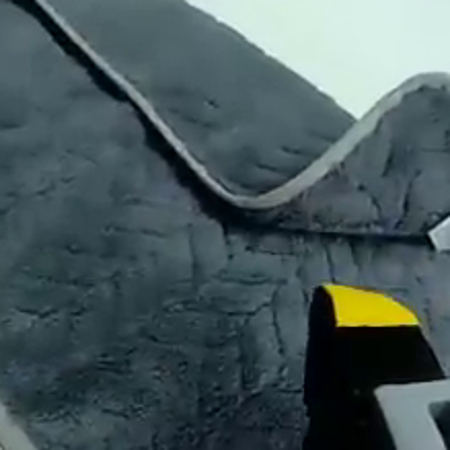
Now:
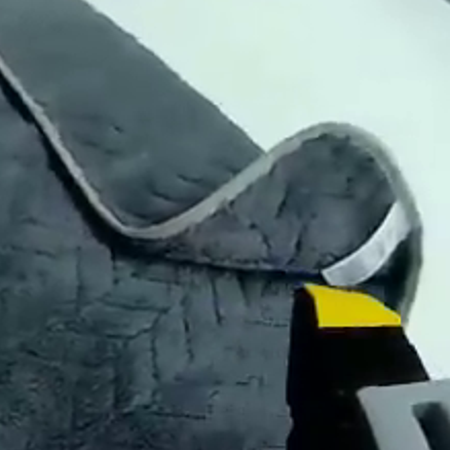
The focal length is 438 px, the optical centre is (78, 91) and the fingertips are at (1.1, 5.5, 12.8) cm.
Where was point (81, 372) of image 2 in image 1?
[204, 354]
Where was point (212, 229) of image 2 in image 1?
[324, 192]
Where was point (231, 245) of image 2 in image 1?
[342, 209]
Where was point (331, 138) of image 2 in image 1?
[429, 89]
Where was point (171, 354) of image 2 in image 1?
[293, 327]
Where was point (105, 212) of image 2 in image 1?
[214, 184]
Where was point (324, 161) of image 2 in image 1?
[424, 114]
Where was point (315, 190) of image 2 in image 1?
[417, 145]
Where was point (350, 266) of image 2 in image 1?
out of view
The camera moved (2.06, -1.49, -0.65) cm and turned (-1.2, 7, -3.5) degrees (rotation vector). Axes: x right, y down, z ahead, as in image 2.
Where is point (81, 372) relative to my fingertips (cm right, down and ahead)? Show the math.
Match in image 1: (204, 354)
Lens distortion: too large to triangulate
Depth by eye ~ 13.6 cm
Right of the camera ~ 0.1 cm
Down from the camera ~ 10.3 cm
Offset = (right, down, depth) - fingertips = (0.1, 10.3, 13.6) - (1.1, 5.5, 12.8) = (-1.0, 4.8, 0.8) cm
Between the fingers? no
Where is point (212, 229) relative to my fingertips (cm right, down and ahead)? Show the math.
Match in image 1: (324, 192)
Lens distortion: too large to triangulate
Depth by eye ~ 16.7 cm
Right of the camera ~ 5.5 cm
Down from the camera ~ 5.7 cm
Offset = (right, down, depth) - fingertips = (5.5, 5.7, 16.7) - (1.1, 5.5, 12.8) = (4.4, 0.2, 3.9) cm
Between the fingers? no
